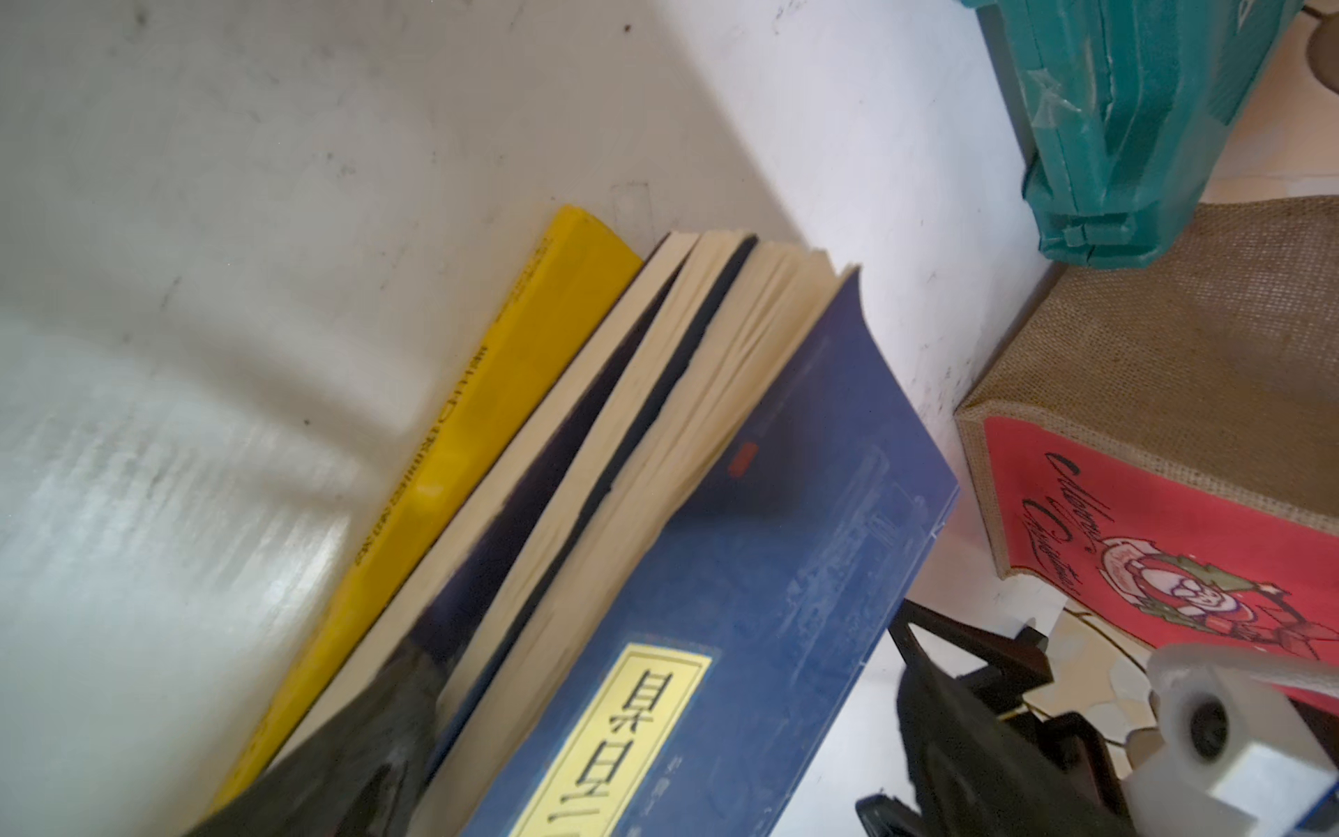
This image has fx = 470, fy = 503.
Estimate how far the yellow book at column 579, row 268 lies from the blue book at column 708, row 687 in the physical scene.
~3.7 inches.
